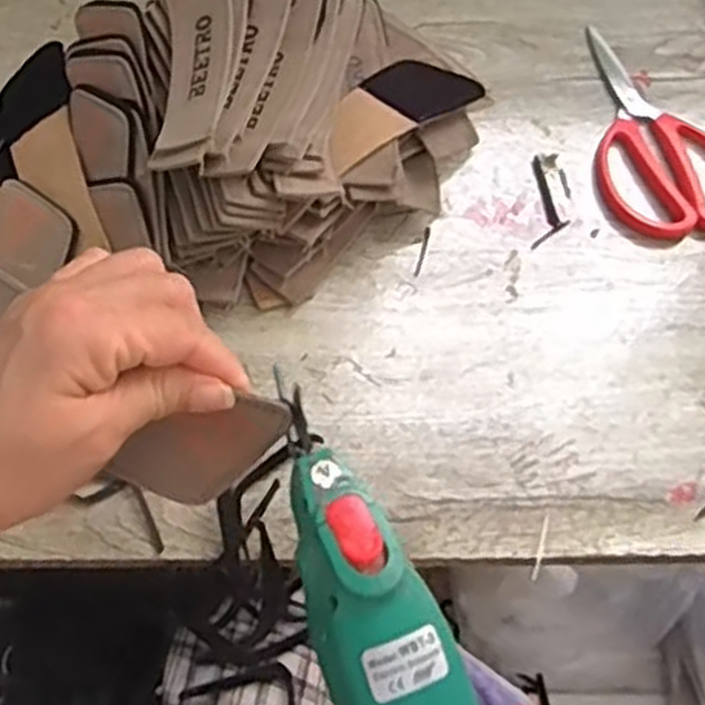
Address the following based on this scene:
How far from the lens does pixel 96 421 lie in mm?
281

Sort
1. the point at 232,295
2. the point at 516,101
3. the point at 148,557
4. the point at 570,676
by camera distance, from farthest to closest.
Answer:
the point at 570,676
the point at 516,101
the point at 232,295
the point at 148,557

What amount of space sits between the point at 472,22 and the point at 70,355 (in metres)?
0.51

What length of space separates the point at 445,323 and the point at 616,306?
0.11 meters

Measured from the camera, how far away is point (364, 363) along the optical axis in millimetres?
534

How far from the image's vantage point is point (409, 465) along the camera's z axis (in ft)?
1.67

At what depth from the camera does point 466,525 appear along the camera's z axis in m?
0.50

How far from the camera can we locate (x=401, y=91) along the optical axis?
556 millimetres

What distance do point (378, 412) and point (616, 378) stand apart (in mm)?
146

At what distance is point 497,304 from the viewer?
56.8cm

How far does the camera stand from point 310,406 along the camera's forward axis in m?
0.52

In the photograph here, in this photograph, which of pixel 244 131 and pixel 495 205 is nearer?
pixel 244 131

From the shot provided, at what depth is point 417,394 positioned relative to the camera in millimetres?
531

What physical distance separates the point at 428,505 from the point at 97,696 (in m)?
0.20

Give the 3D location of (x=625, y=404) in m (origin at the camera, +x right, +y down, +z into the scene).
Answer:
(0.154, 0.027, 0.553)

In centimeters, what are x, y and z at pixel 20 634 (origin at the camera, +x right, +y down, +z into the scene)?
(-18.1, 15.2, 49.2)

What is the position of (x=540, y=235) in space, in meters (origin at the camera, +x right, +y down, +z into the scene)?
(0.120, -0.079, 0.600)

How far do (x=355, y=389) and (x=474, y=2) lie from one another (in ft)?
1.16

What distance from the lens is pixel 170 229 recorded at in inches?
19.57

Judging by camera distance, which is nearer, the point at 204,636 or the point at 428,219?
the point at 204,636

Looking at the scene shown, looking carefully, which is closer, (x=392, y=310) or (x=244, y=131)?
(x=244, y=131)

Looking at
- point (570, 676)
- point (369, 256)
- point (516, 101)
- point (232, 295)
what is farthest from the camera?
point (570, 676)

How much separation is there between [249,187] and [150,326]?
8.09 inches
